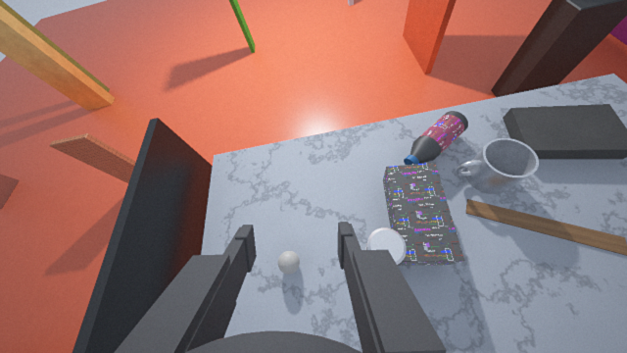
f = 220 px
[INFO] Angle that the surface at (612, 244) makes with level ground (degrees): 1°
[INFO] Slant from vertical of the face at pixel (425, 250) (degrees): 90°
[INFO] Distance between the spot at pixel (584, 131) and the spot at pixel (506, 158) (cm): 15.9 cm
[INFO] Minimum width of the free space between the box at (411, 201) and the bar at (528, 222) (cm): 5.6 cm
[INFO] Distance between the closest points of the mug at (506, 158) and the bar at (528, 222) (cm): 2.4 cm
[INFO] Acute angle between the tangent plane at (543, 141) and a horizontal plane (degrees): 0°
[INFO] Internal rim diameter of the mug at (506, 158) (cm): 7.7 cm
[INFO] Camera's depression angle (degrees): 61°
